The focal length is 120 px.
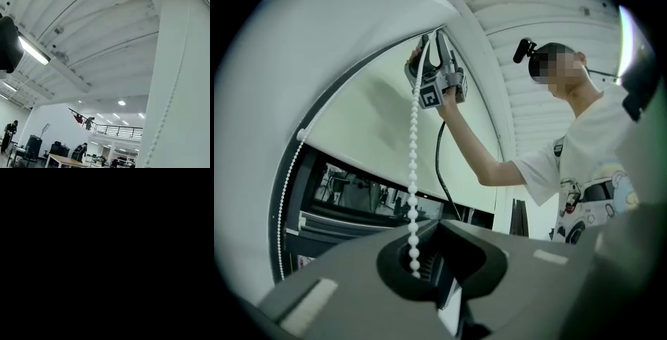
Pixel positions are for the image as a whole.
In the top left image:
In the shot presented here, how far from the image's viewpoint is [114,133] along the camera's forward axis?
13.897 feet

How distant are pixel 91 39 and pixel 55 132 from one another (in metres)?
3.972

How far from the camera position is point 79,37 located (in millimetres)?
1631

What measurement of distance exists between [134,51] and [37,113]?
166.36 inches

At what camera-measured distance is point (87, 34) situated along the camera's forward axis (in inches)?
61.22

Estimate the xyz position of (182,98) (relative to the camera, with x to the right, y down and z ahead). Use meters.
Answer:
(0.139, 0.021, 0.179)

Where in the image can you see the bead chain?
[152, 149]

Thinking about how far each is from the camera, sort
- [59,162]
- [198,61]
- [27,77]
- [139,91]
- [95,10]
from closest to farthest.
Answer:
[198,61]
[95,10]
[139,91]
[59,162]
[27,77]

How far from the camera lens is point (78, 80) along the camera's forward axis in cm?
244.0

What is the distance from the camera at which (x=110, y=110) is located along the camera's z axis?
13.024 ft

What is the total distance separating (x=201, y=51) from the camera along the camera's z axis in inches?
8.51

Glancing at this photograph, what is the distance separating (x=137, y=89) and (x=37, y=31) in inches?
70.18

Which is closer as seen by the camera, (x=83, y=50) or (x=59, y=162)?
(x=83, y=50)

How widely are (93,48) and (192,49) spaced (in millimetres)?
1580

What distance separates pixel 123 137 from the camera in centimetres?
408.2

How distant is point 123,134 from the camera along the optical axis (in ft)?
13.504

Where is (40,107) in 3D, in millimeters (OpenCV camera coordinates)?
(-2492, 797, 4270)

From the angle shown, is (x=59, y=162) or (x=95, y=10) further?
(x=59, y=162)
